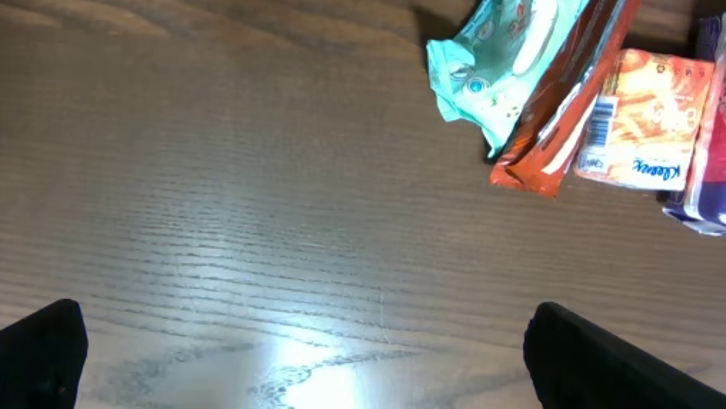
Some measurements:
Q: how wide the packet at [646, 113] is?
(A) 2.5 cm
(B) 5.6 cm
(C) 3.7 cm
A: (B) 5.6 cm
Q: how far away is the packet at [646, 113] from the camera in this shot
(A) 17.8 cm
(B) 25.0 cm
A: (B) 25.0 cm
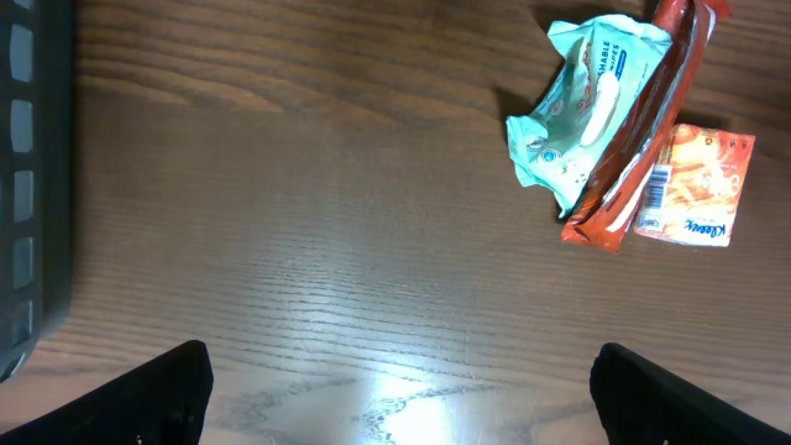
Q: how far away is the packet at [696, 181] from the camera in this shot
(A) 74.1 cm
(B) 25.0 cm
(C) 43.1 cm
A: (B) 25.0 cm
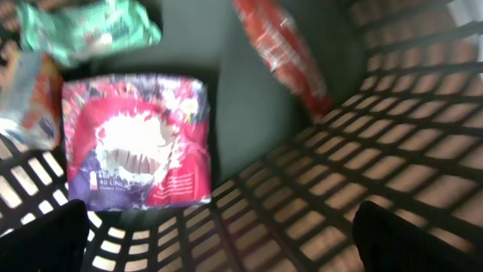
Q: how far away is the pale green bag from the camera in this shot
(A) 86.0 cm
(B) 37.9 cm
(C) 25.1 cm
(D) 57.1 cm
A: (C) 25.1 cm
